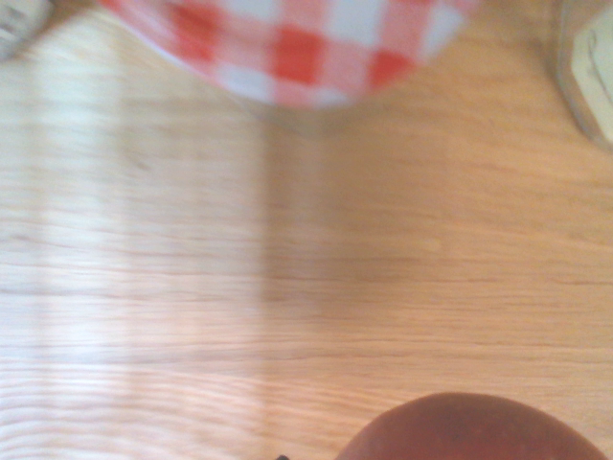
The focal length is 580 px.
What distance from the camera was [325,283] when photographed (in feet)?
0.70

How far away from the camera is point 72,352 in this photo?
0.22 m

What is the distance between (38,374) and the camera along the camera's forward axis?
21.7 cm

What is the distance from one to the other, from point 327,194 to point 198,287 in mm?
59

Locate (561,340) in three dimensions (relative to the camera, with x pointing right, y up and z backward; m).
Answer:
(0.093, -0.043, -0.215)

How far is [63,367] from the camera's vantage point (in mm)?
216

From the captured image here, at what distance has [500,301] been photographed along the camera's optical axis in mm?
214

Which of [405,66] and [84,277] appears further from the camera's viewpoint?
[84,277]

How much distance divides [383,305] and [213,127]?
0.09 m

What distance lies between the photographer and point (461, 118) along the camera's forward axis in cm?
20.9

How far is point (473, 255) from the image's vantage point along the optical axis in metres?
0.21

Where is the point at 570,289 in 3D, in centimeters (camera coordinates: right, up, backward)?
(9.6, -2.4, -21.4)

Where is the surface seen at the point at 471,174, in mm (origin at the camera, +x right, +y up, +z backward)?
(59, 18, -211)

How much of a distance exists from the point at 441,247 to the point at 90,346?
134mm

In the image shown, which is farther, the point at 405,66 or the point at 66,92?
the point at 66,92

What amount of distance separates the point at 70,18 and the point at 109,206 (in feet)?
0.22

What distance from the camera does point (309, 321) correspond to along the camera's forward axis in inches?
8.48

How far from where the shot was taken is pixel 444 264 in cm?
21.3

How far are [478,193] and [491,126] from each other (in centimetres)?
2.4

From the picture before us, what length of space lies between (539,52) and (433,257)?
0.08 meters

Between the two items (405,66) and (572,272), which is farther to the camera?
(572,272)
